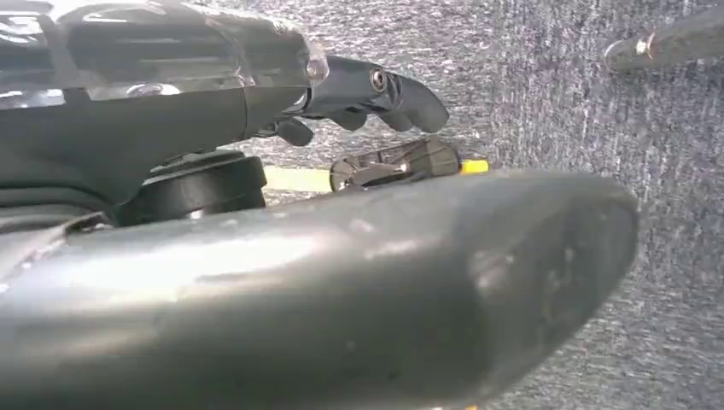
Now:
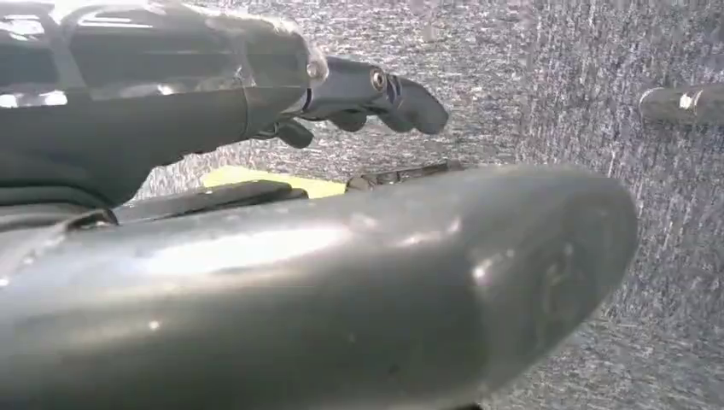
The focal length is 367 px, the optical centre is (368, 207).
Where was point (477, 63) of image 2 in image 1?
[445, 36]
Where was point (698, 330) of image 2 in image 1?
[686, 279]
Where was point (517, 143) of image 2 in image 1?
[492, 111]
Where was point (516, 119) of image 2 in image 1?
[489, 87]
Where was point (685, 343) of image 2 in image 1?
[674, 294]
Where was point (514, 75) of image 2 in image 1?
[482, 44]
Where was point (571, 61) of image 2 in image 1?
[536, 24]
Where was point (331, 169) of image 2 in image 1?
[314, 157]
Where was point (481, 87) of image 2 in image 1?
[450, 60]
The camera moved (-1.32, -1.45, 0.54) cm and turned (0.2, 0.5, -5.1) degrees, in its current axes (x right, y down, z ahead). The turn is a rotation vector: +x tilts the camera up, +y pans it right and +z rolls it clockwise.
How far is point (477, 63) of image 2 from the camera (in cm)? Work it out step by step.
Same point in image 1: (445, 36)
Lens distortion: small
Corrected for the turn = (445, 36) rotated by (-0.2, -0.5, 5.1) degrees = (456, 45)
Parallax in x = 456 − 477 = -21 px
Pixels from centre = 456 − 368 = 88 px
Depth = (focal length × move right − pixels from centre × move ahead) ÷ parallax = (367 × (-1.32) − 88 × 0.54) ÷ (-21) = (-484.44 − 47.52) ÷ (-21) = -531.96 ÷ (-21) = 25.3 cm
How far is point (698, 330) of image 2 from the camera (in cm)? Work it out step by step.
Same point in image 1: (686, 279)
Lens distortion: small
Corrected for the turn = (686, 279) rotated by (-0.2, -0.5, 5.1) degrees = (673, 307)
Parallax in x = 673 − 698 = -25 px
Pixels from centre = 673 − 368 = 305 px
Depth = (focal length × move right − pixels from centre × move ahead) ÷ parallax = (367 × (-1.32) − 305 × 0.54) ÷ (-25) = (-484.44 − 164.7) ÷ (-25) = -649.14 ÷ (-25) = 26.0 cm
